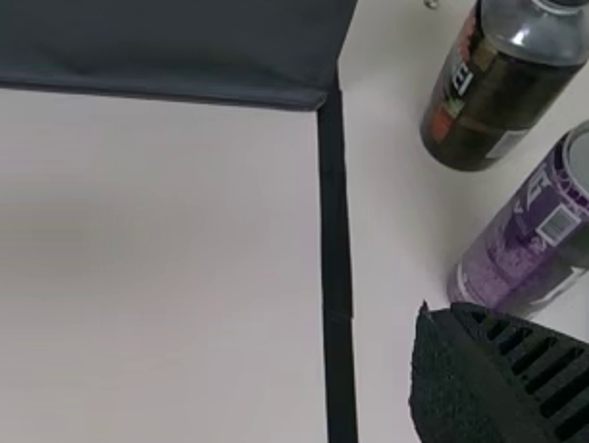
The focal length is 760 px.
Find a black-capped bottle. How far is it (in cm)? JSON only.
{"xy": [522, 47], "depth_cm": 42.4}
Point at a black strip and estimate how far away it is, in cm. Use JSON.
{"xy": [333, 203], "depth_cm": 51.3}
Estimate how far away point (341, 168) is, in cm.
52.6
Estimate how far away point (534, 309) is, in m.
0.446
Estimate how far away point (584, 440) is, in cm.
8.0
